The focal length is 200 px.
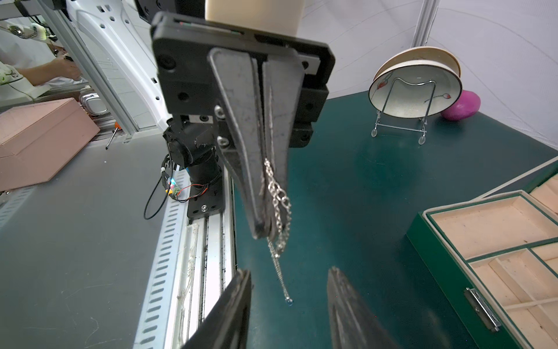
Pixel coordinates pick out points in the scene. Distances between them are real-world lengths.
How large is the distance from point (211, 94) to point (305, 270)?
27.8 centimetres

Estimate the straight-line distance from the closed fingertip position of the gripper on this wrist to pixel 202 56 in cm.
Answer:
11.2

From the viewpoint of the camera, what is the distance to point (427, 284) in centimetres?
28.2

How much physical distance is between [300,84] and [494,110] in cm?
73.5

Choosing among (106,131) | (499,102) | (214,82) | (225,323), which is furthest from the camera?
(106,131)

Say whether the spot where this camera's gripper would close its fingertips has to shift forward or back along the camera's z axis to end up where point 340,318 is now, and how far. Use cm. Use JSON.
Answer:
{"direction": "back", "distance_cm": 2.5}

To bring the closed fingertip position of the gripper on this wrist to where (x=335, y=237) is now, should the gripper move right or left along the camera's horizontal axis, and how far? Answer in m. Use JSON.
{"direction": "right", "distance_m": 0.086}

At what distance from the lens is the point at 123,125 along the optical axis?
24.24 inches

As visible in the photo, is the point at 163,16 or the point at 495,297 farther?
the point at 495,297

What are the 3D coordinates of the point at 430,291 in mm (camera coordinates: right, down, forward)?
(204, 160, 276)

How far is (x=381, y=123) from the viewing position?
0.587m

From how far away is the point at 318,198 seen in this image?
403 millimetres

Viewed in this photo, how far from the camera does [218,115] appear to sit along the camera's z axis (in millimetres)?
111

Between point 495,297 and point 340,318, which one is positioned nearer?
point 340,318

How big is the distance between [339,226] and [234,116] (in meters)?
0.315

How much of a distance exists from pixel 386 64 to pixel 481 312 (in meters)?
0.432

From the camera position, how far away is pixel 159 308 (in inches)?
10.87

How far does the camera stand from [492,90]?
0.541m

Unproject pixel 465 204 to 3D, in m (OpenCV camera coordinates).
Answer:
(0.264, 0.048, 0.289)

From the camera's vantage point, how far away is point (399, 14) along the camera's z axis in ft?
2.082

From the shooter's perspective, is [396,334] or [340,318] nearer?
[340,318]

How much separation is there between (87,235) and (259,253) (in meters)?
0.339

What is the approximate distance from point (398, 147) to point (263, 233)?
1.725 feet

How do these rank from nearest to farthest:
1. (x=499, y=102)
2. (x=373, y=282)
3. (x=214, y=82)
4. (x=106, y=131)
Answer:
(x=214, y=82)
(x=373, y=282)
(x=499, y=102)
(x=106, y=131)

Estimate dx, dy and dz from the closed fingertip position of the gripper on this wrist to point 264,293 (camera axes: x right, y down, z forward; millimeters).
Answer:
(-32, 118, 191)

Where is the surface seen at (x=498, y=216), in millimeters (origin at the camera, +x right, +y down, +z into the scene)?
(311, 64, 286)

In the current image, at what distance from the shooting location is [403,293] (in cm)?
27.6
